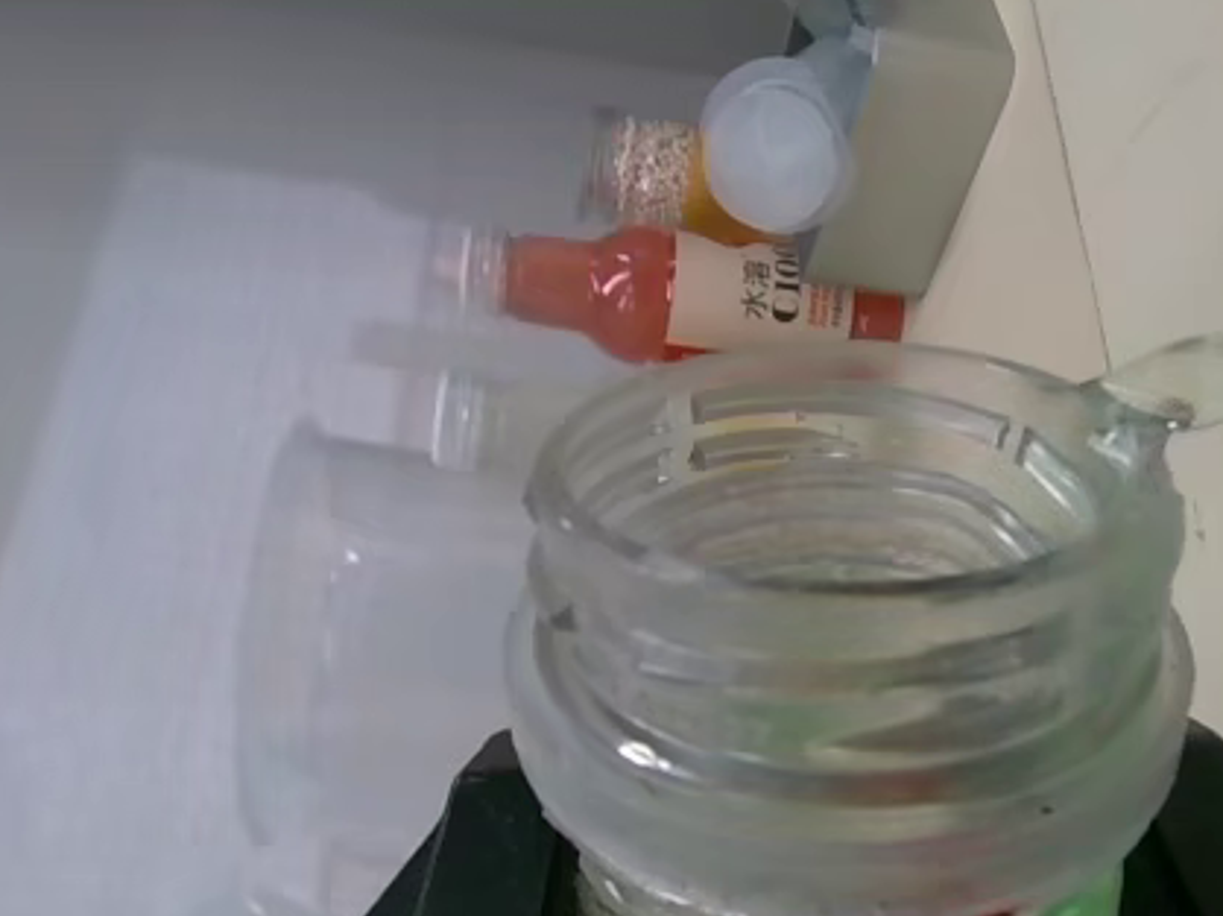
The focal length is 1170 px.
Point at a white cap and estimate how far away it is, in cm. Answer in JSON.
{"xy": [779, 159], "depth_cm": 42.9}
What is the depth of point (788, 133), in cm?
42.6
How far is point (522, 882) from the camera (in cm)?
6.5
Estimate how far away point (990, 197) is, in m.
0.429
